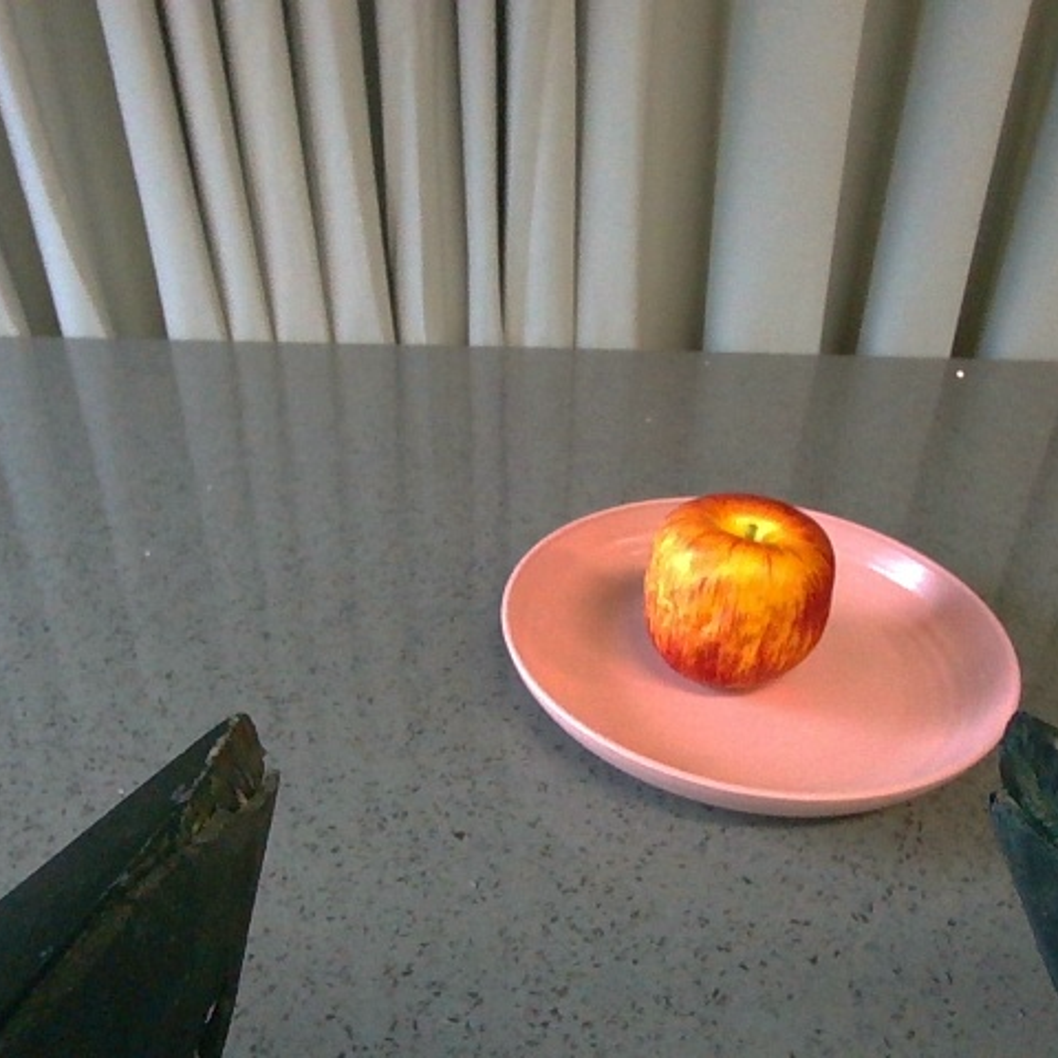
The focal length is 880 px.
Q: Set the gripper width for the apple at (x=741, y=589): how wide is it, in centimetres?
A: 6.7 cm
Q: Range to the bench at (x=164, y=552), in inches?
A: 17.2 in
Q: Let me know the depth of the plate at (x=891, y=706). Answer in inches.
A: 13.0 in
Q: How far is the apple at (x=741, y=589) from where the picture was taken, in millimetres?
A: 304 mm
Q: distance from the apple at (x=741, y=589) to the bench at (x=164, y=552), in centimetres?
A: 28.8 cm
